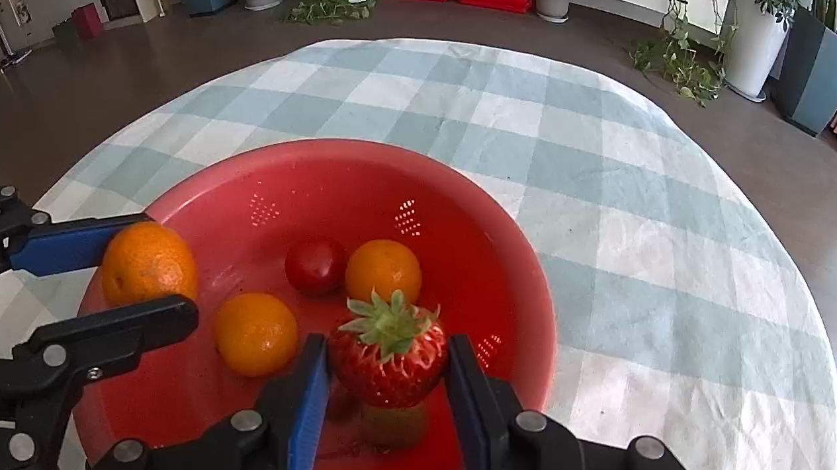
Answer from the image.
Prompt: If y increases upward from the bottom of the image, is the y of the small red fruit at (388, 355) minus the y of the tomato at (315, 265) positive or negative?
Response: Negative

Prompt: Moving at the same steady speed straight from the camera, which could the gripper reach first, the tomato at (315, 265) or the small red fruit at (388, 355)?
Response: The small red fruit

